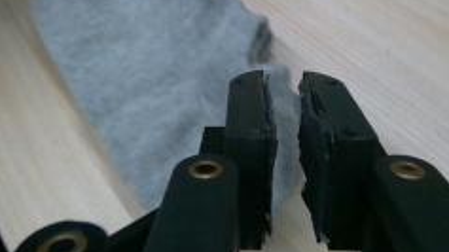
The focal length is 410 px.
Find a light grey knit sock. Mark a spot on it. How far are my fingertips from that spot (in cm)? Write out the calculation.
Where the fingertips would meet: pixel (280, 103), depth ≈ 11.2 cm
Light grey knit sock: pixel (152, 36), depth ≈ 18.9 cm
Ahead = object depth − fingertip depth = 18.9 − 11.2 = 7.7 cm
Right of the fingertips ≈ -5.2 cm
Down from the fingertips ≈ -2.6 cm
Straight-line distance = √(ahead² + right² + down²) = √(7.7² + (-5.2)² + (-2.6)²) = 9.6 cm
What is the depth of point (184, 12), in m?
0.189
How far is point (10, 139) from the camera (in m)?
0.181
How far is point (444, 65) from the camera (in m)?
0.165
